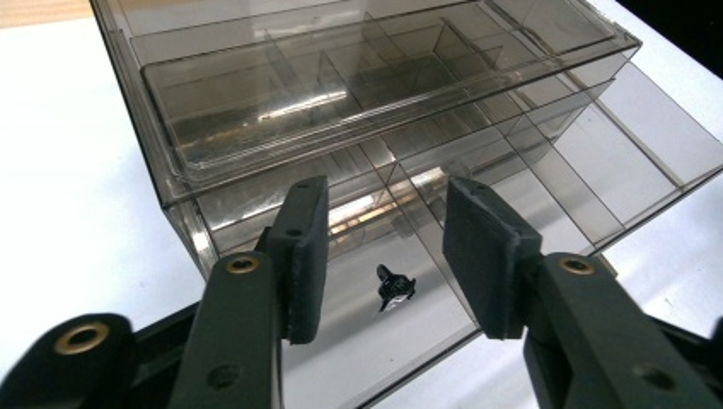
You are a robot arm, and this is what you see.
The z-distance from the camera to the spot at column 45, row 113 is 0.233 m.
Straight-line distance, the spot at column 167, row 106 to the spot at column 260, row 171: 0.040 m.
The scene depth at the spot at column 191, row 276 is 0.195 m.
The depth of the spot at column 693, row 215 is 0.278 m.
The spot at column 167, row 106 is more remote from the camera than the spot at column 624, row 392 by 0.074 m.
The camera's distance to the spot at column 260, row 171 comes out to 0.112 m.
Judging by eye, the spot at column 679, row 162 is 0.180 m from the camera.
